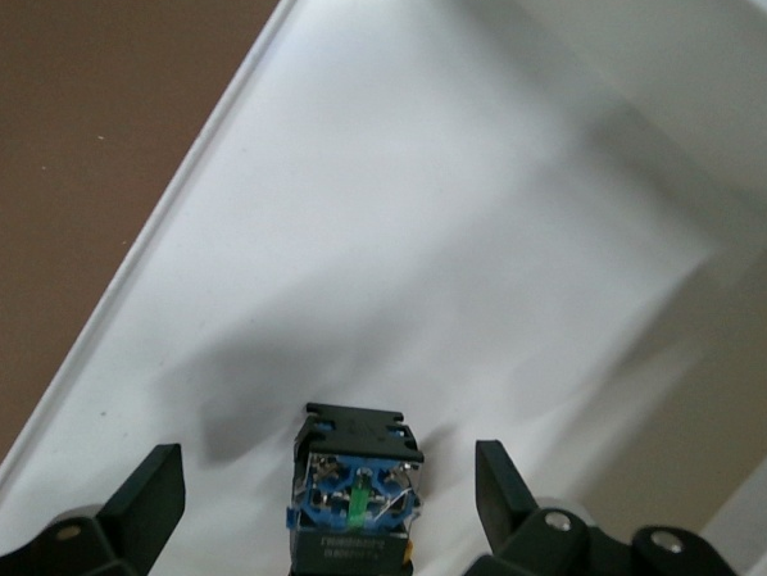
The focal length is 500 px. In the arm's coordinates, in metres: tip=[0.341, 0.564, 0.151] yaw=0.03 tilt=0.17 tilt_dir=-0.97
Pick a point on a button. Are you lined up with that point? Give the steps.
Button: at (331, 506)
Spot straight below the gripper: (329, 450)
Gap right in the picture: about 0.000 m
Gap up in the picture: about 0.000 m
Picture right, in the arm's axes = (cos(yaw), sin(yaw)) = (cos(0.03), sin(0.03)) = (1.000, 0.030)
Picture up, in the arm's axes = (-sin(yaw), cos(yaw)) = (-0.030, 1.000)
Move = gap right * picture right + gap up * picture up = 0.000 * (1.000, 0.030) + 0.000 * (-0.030, 1.000) = (0.000, 0.000) m
New position = tip + move = (0.341, 0.564) + (0.000, 0.000) = (0.341, 0.564) m
Distance to move = sqrt(0.000^2 + 0.000^2) = 0.000 m
Lined up (within 0.02 m)? 0.000 < 0.02, so yes
